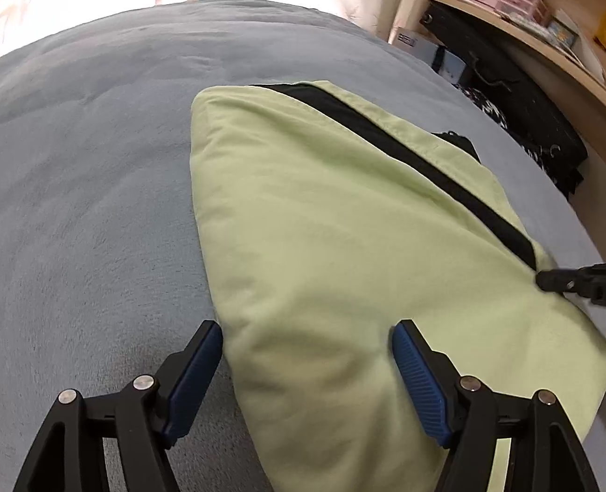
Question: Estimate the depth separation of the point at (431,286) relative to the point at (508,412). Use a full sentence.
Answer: The front-to-back separation from the point at (508,412) back to the point at (431,286) is 80 millimetres.

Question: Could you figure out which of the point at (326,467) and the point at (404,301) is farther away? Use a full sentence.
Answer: Depth comparison of the point at (326,467) and the point at (404,301): the farther is the point at (404,301).

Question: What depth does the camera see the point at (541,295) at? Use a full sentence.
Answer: From the viewpoint of this photo, the point at (541,295) is 177 millimetres away.

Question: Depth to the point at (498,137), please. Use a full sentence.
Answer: The image puts the point at (498,137) at a depth of 412 millimetres.

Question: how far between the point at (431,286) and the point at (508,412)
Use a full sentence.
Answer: The estimated distance from the point at (508,412) to the point at (431,286) is 85 millimetres.

